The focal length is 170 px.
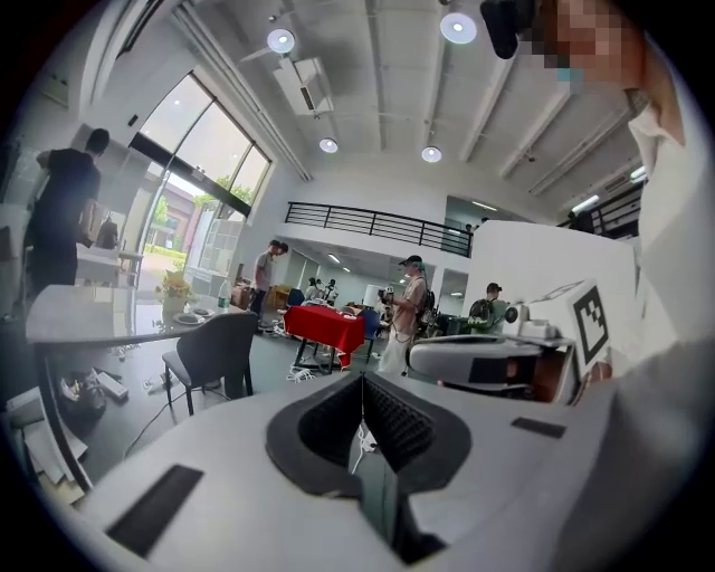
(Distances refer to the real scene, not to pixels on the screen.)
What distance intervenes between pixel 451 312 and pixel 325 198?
5667mm

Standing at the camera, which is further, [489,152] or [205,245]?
[489,152]

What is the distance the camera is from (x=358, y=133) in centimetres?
422.2

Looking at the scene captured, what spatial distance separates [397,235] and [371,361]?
3.550m

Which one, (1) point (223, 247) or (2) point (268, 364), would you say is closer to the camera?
(2) point (268, 364)

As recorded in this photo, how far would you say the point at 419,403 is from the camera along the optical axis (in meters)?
0.063

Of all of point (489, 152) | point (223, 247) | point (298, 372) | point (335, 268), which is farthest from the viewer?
point (335, 268)

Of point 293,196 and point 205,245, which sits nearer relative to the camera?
point 205,245

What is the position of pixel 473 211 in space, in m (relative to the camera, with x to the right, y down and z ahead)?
(3.698, -2.443, 4.639)

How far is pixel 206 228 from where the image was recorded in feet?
10.097

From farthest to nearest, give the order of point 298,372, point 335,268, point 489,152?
point 335,268, point 489,152, point 298,372

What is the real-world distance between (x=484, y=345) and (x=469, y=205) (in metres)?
6.369

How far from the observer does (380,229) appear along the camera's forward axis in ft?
15.752

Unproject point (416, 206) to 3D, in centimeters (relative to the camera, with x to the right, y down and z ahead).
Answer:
(170.8, -243.9, 469.4)

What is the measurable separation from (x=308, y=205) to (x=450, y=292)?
5.552 metres

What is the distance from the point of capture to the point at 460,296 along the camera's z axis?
5219 millimetres

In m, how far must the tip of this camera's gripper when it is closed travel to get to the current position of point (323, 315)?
1.686

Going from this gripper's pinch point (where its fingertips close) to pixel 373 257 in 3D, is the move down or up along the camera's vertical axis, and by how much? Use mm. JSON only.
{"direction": "up", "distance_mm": 955}

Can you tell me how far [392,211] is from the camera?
187.59 inches

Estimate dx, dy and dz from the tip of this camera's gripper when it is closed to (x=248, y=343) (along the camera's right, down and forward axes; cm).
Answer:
(-65.3, 28.0, 73.8)

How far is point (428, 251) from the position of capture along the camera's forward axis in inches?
178.96

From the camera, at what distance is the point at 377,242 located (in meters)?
4.764

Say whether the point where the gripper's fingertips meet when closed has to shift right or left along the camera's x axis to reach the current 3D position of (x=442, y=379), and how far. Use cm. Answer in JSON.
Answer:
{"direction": "right", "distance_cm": 5.1}

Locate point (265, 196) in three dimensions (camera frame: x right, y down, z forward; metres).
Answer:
(-2.765, -2.649, 4.215)

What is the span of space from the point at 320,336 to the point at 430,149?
4917mm

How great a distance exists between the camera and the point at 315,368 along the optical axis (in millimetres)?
1966

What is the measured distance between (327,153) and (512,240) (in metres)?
6.345
